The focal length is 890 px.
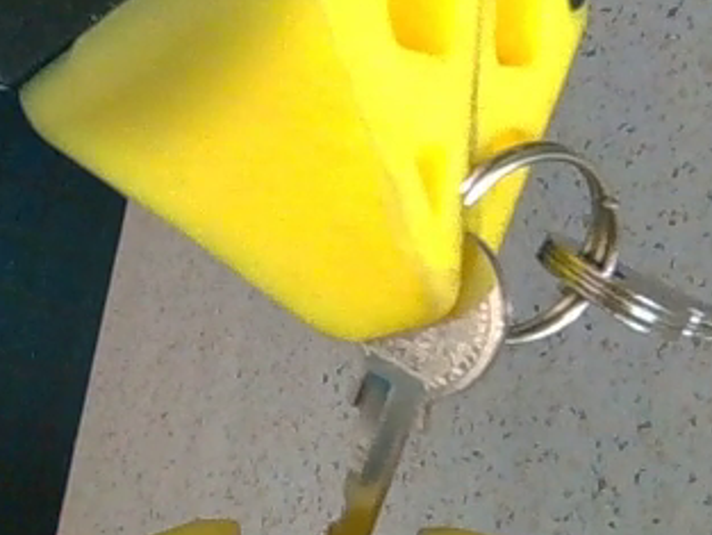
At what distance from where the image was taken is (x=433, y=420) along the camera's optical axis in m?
0.317

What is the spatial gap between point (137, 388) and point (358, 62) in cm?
47.5

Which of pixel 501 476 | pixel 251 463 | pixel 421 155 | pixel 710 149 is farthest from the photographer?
pixel 251 463

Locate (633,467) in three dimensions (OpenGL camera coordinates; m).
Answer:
(0.077, -0.056, -0.251)

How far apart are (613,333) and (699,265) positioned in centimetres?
3.2

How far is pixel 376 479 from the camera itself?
0.085m

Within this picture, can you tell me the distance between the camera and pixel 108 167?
75mm

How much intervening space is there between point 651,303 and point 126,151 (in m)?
0.049

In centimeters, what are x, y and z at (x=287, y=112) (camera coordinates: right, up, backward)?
(-0.5, 1.1, -6.5)

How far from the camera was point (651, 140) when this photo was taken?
0.278m

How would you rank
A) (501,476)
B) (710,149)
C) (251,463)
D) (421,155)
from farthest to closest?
(251,463) > (501,476) > (710,149) > (421,155)

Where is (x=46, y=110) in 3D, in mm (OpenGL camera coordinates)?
(-26, 13, -73)

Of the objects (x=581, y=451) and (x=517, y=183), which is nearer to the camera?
(x=517, y=183)

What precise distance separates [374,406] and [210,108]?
34mm

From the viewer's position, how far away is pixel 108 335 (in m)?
0.568

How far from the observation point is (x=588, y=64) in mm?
308

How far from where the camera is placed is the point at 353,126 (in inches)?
2.56

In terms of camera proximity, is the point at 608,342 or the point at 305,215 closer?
the point at 305,215

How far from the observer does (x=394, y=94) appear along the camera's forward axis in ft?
0.216

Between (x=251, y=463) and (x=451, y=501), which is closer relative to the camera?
(x=451, y=501)

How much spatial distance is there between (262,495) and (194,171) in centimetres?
33.0

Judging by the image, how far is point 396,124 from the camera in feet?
0.220
